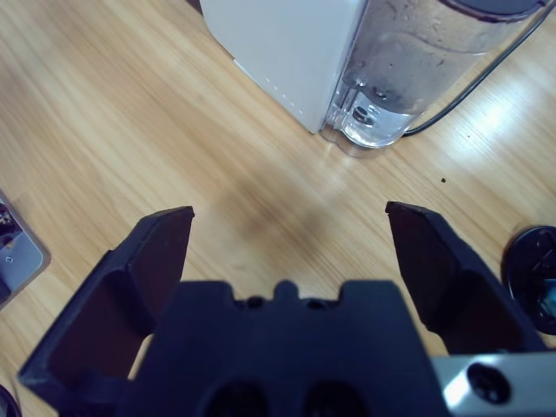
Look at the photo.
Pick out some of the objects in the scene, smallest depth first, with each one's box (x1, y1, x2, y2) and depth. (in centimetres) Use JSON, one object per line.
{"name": "white coffee machine", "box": [201, 0, 546, 148], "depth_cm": 17.6}
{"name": "gray tray", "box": [0, 191, 50, 309], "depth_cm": 22.9}
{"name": "round black object", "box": [501, 226, 556, 335], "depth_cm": 25.4}
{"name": "black cable", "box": [403, 0, 556, 137], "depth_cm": 32.4}

